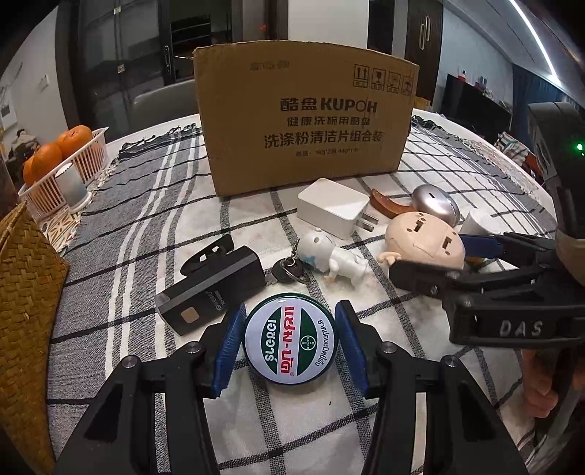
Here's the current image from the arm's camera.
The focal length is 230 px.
Prompt: Guess how far point (397, 168) is from the lens. Reply in plain English.
Response: About 26.3 centimeters from the camera.

Prompt: Is point (230, 421) at a shallower depth than point (287, 275)?
Response: yes

Prompt: Length of the straight line joining point (287, 275) and point (151, 242)? Reply in plain English.
Response: Roughly 13.3 centimeters.

Prompt: Measure point (242, 155) to point (358, 72), straight line. Reply in plain English.
Response: About 13.7 centimeters.

Prompt: What's the depth to point (151, 242)? Reply in plain English.
Response: Roughly 18.2 centimeters from the viewpoint.

